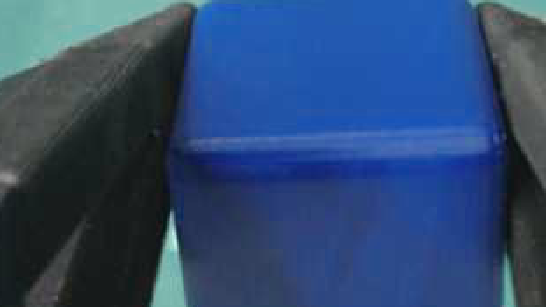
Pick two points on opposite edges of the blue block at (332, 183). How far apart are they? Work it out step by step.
Real size ≈ 3.6 cm
Edges: (171, 183), (502, 183)
Apparent size = 502 - 171 = 331 px
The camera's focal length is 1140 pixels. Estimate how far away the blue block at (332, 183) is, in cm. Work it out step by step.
Depth = focal length · real size / apparent size = 1140 · 3.6 / 331 = 12.4 cm
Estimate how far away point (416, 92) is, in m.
0.131
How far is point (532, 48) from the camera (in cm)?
13.1
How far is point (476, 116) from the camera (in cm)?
12.6
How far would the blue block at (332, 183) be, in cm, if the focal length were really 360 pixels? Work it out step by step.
Depth = focal length · real size / apparent size = 360 · 3.6 / 331 = 3.9 cm
